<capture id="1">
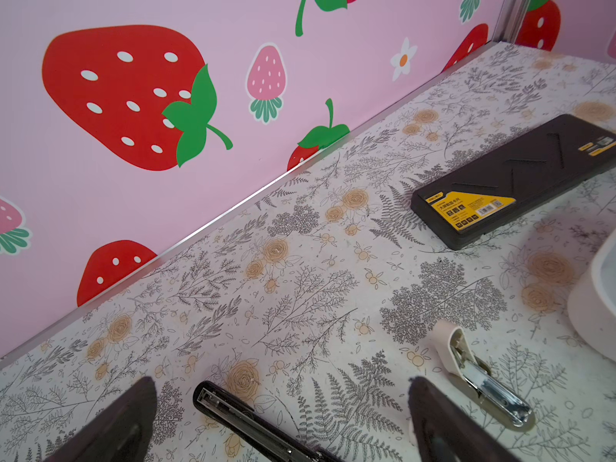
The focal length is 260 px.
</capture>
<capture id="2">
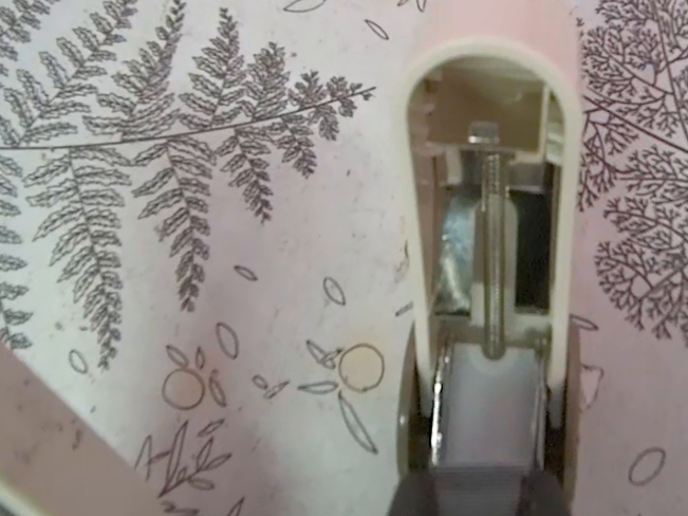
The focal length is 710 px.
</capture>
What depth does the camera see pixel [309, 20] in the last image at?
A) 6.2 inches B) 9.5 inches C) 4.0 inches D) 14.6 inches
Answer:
A)
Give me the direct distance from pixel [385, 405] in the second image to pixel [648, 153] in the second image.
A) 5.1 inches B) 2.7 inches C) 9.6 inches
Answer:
B)
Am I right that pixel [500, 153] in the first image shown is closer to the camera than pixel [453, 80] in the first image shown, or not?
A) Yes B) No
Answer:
A)
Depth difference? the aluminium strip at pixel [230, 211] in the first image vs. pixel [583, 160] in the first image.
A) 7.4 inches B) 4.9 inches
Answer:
B)
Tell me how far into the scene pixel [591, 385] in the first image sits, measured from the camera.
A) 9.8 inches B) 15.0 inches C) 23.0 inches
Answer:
A)
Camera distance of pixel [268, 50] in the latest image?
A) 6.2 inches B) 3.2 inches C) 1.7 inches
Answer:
A)
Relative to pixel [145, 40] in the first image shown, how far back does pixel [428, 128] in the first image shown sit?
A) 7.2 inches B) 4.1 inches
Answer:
A)
